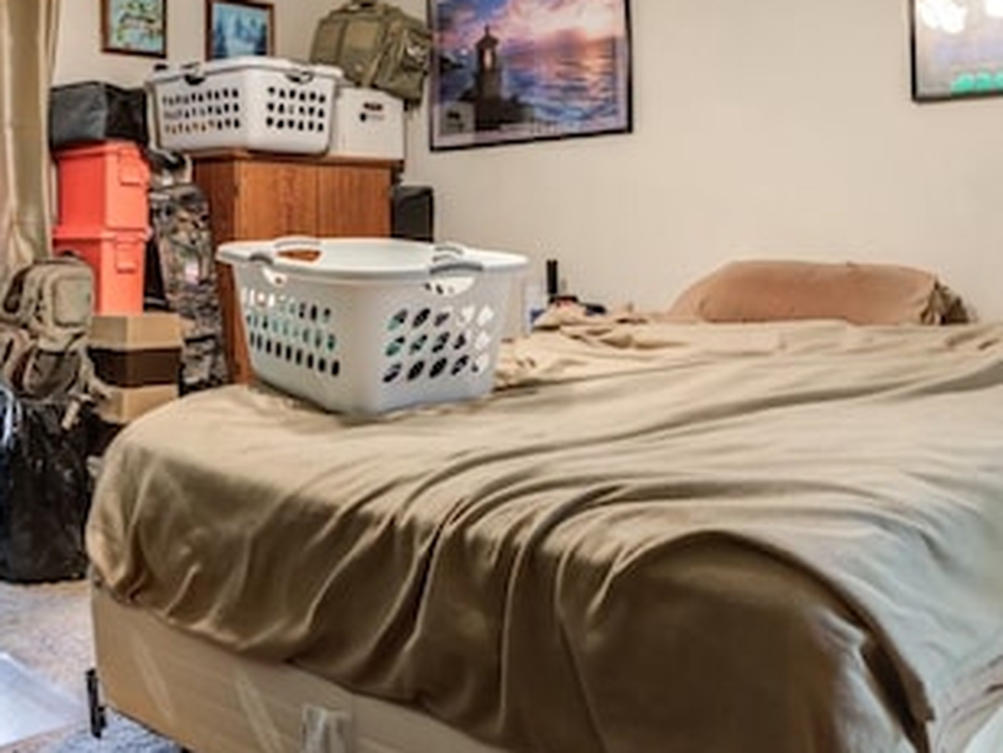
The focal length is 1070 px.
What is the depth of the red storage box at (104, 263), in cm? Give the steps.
Endpoints: (52, 247), (147, 247)
True size ≈ 31.2 cm
Size in pixels = 147 − 52 = 95 px
Distance = focal length × true size ÷ size in pixels = 1070 × 31.2 ÷ 95 = 351.4 cm
